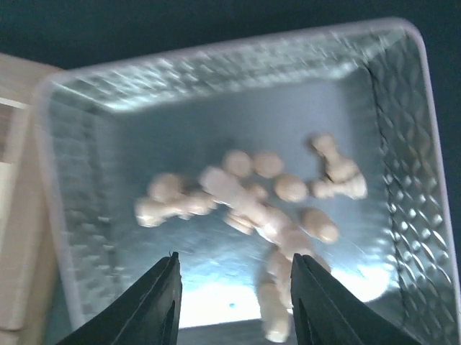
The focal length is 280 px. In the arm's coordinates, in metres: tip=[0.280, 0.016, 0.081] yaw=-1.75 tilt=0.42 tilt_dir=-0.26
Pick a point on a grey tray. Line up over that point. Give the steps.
Grey tray: at (124, 122)
Going straight down, the gripper lands at: (231, 230)
Offset right in the image ~ -0.063 m
Offset up in the image ~ 0.062 m
Image right, in the arm's axes = (cos(yaw), sin(yaw)) = (cos(-1.75), sin(-1.75)) = (-0.178, -0.984)
Image up, in the arm's axes = (-sin(yaw), cos(yaw)) = (0.984, -0.178)
Move = offset right * image right + offset up * image up = -0.063 * (-0.178, -0.984) + 0.062 * (0.984, -0.178) = (0.072, 0.051) m
Target = tip + move = (0.280, 0.016) + (0.072, 0.051) = (0.352, 0.067) m
Distance to move = sqrt(0.072**2 + 0.051**2) = 0.088 m
Lined up already (within 0.02 m)? 0.088 >= 0.02, so no
